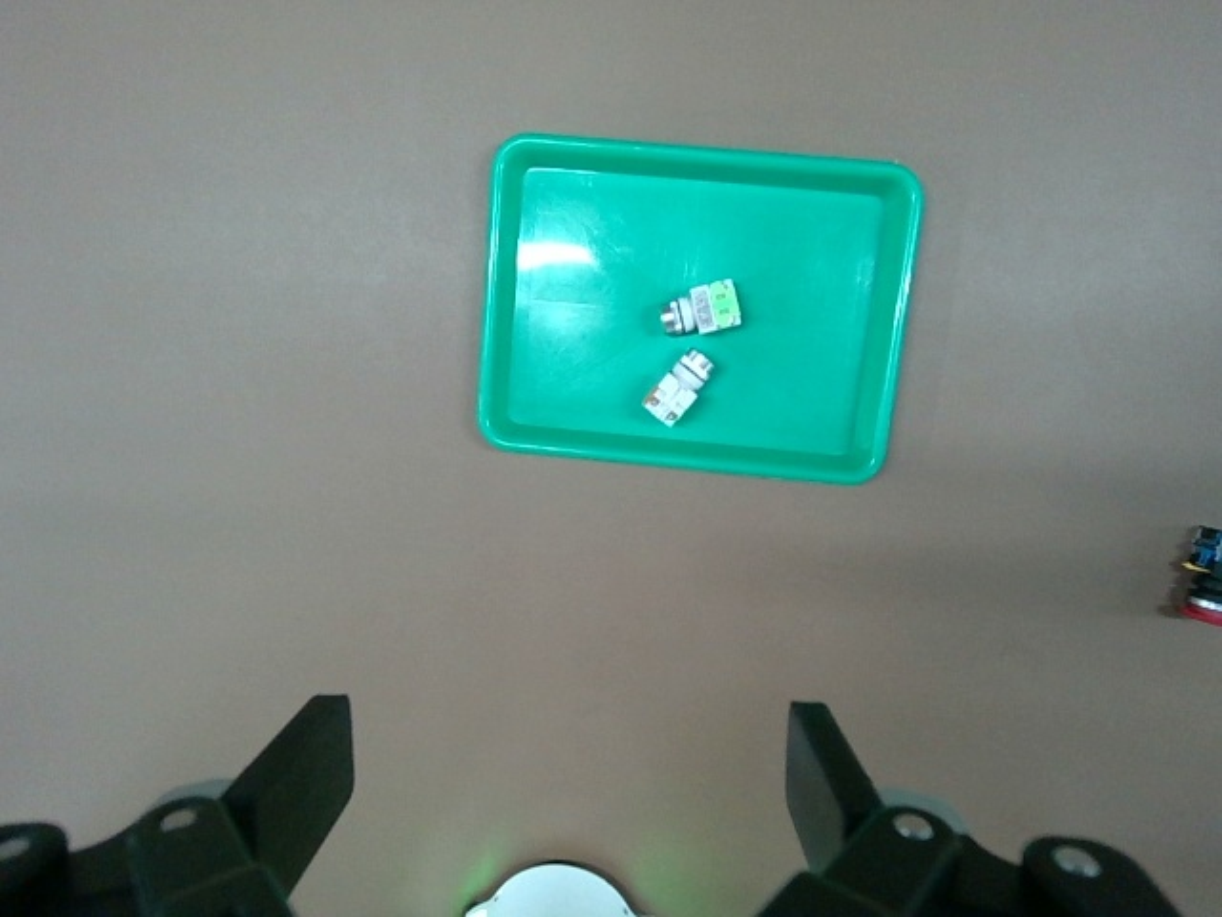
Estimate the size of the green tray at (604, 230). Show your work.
True size ~ 33.4 cm
Edge pixels: (488, 291), (903, 326)
Size in the image = sqrt((903 - 488)**2 + (326 - 291)**2) = 416 px
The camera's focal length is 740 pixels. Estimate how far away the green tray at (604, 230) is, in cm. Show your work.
Depth = focal length * true size / size in the image = 740 * 33.4 / 416 = 59.4 cm
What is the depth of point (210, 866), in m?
0.09
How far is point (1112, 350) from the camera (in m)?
0.60
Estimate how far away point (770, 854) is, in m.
0.70
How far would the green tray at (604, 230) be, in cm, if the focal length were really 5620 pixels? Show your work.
Depth = focal length * true size / size in the image = 5620 * 33.4 / 416 = 451.2 cm
